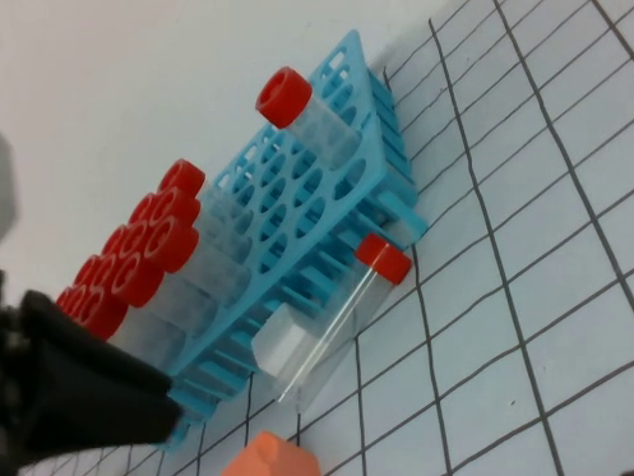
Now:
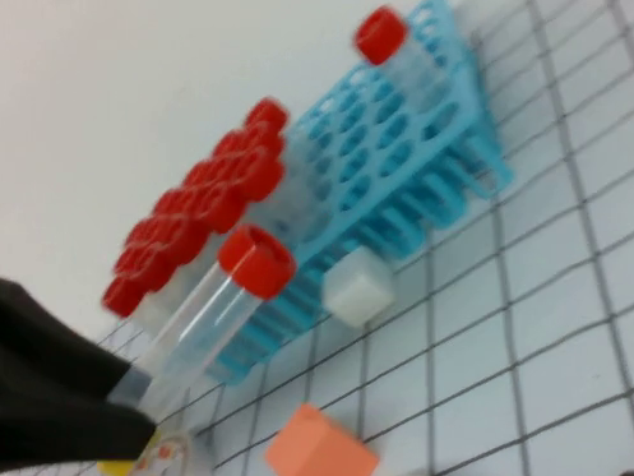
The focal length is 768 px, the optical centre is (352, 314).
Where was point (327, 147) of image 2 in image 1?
[248, 202]
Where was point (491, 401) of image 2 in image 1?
[420, 436]
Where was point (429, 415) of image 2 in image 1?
[362, 457]
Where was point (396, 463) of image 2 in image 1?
out of view
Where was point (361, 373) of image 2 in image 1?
[297, 420]
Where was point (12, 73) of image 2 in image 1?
out of view
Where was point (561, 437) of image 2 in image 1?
[485, 467]
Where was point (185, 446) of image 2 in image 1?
out of view
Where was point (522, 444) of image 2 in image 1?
out of view
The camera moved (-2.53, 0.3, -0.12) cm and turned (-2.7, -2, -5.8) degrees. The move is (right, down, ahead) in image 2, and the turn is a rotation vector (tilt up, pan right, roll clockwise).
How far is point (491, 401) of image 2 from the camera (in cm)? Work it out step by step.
In image 1: (420, 436)
Lens distortion: small
Without the rotation = (420, 436) rotated by (2.7, 2, 5.8) degrees = (436, 407)
Shift in x = 436 - 491 = -55 px
Pixels from centre = 436 - 352 = 84 px
Depth = (focal length * move right - pixels from centre * move ahead) / shift = (768 * (-2.53) - 84 * (-0.12)) / (-55) = (-1943.04 - (-10.08)) / (-55) = -1932.96 / (-55) = 35.1 cm
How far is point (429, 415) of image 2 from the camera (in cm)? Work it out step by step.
In image 1: (362, 457)
Lens distortion: small
Without the rotation = (362, 457) rotated by (2.7, 2, 5.8) degrees = (376, 422)
Shift in x = 376 - 429 = -53 px
Pixels from centre = 376 - 352 = 24 px
Depth = (focal length * move right - pixels from centre * move ahead) / shift = (768 * (-2.53) - 24 * (-0.12)) / (-53) = (-1943.04 - (-2.88)) / (-53) = -1940.16 / (-53) = 36.6 cm
